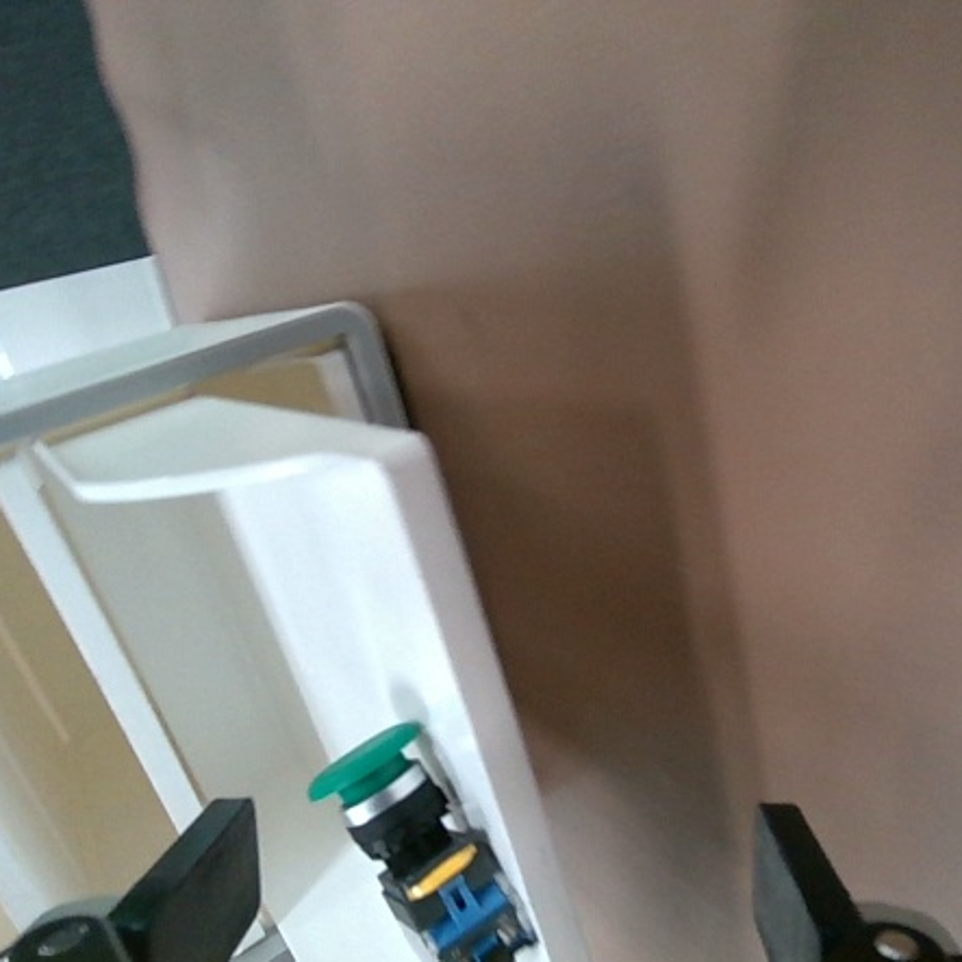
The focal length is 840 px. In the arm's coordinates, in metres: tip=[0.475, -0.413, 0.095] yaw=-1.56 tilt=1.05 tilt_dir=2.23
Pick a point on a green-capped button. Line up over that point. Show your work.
Green-capped button: pixel (365, 769)
Going straight down, the gripper lands at: (841, 627)
Offset right in the picture ≈ -0.084 m
Offset up in the picture ≈ -0.063 m
Picture right, in the arm's axes = (cos(yaw), sin(yaw)) = (cos(-1.56), sin(-1.56)) = (0.011, -1.000)
Picture up, in the arm's axes = (-sin(yaw), cos(yaw)) = (1.000, 0.011)
Move = offset right * picture right + offset up * picture up = -0.084 * (0.011, -1.000) + (-0.063) * (1.000, 0.011) = (-0.064, 0.083) m
New position = tip + move = (0.475, -0.413) + (-0.064, 0.083) = (0.411, -0.330) m
Length of the move = sqrt((-0.064)^2 + 0.083^2) = 0.105 m
Lined up already (within 0.02 m)? 0.105 >= 0.02, so no
